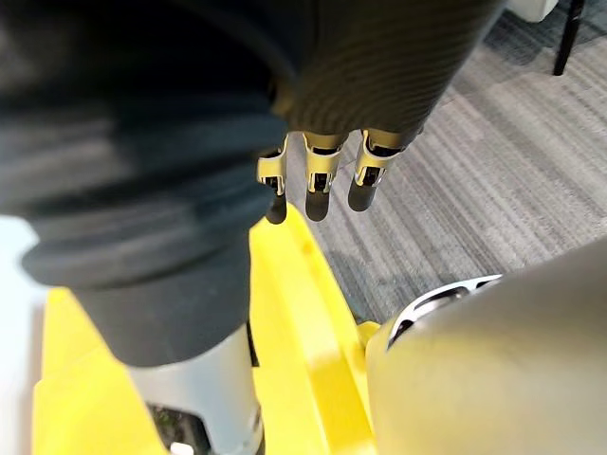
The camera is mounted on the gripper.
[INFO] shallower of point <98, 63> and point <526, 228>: Point <98, 63>
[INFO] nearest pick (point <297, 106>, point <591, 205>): Point <297, 106>
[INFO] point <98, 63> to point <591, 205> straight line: 698 millimeters
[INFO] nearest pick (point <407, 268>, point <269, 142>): Point <269, 142>
